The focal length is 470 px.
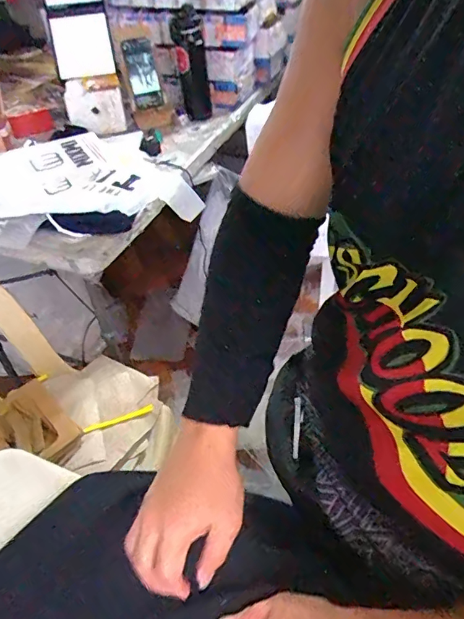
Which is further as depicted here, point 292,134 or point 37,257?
point 37,257

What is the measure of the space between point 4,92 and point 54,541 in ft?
4.261

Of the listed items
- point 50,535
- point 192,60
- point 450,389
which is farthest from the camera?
point 192,60

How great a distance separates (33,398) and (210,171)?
75.4 cm

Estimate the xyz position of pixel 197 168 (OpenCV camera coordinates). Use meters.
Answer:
(-0.093, -0.374, 1.250)

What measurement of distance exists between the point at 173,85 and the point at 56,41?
0.346 meters

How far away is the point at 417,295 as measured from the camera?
0.852 ft

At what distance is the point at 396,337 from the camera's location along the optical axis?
0.912ft

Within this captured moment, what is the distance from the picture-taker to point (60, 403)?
1014 mm

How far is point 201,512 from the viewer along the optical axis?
0.397 meters

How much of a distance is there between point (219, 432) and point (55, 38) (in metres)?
1.334

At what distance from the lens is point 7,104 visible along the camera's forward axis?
54.70 inches

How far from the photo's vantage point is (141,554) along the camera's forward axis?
0.412 m

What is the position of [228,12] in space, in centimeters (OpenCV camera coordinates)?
(-0.9, -79.8, 126.3)

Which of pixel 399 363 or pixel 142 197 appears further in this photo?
pixel 142 197

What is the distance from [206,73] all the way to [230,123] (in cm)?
14.8

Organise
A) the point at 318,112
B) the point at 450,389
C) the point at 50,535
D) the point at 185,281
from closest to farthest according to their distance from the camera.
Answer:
the point at 450,389 → the point at 318,112 → the point at 50,535 → the point at 185,281

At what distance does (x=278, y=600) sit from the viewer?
1.431 ft

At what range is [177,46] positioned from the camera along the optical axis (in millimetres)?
1293

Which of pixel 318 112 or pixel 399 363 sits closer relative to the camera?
pixel 399 363

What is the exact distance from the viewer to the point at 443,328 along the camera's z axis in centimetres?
22.9

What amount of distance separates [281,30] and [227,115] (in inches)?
15.67

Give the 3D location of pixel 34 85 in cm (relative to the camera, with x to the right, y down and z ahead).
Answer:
(-63.0, -71.5, 150.0)
